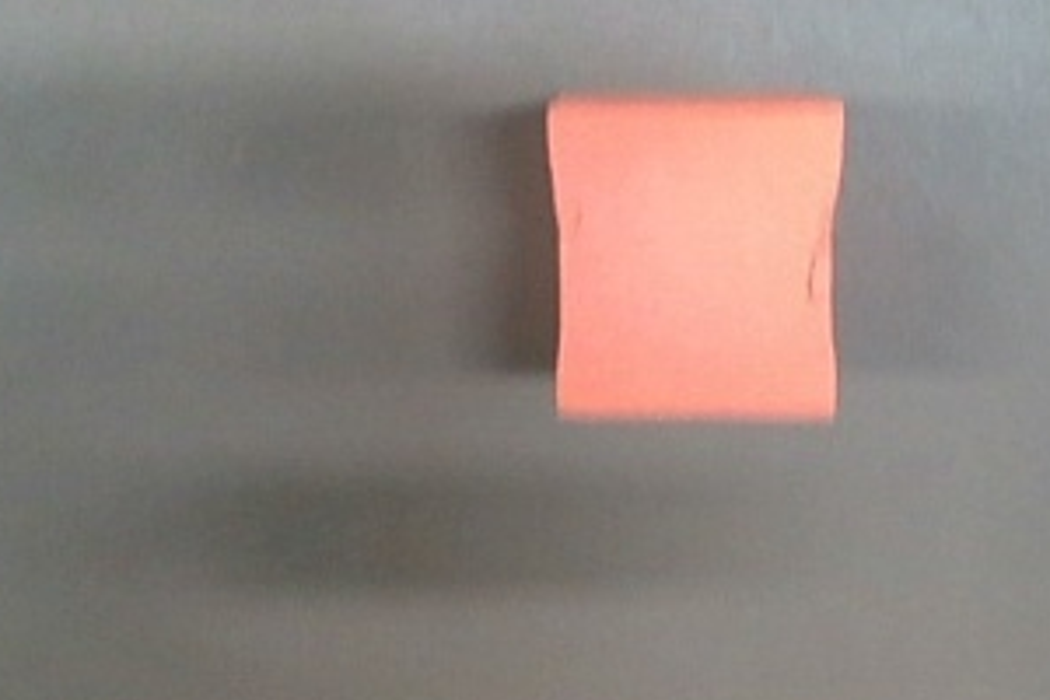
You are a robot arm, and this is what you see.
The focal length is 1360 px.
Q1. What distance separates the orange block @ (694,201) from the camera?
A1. The orange block @ (694,201) sits about 10.7 inches away.

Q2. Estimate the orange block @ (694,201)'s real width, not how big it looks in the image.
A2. The orange block @ (694,201): about 2.1 inches.

